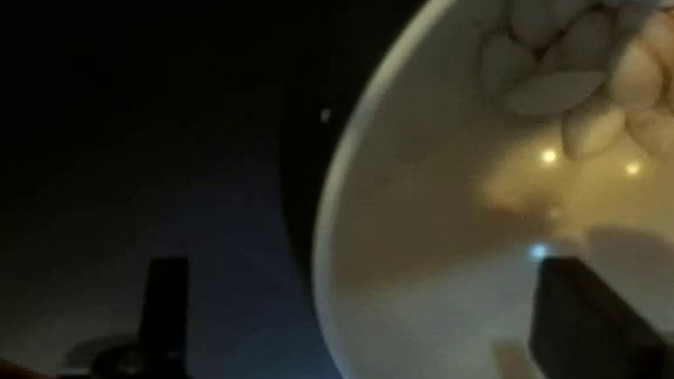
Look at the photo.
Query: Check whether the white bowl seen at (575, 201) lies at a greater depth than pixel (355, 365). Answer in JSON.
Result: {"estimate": true}
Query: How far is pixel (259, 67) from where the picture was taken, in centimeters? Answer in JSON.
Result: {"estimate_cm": 26.7}
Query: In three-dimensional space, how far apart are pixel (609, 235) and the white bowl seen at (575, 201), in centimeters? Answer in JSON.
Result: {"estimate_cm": 1.1}
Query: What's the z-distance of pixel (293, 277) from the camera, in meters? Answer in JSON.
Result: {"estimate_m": 0.323}
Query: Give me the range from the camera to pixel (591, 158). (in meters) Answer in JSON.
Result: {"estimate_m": 0.222}
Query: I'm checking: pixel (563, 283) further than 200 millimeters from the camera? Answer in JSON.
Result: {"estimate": false}
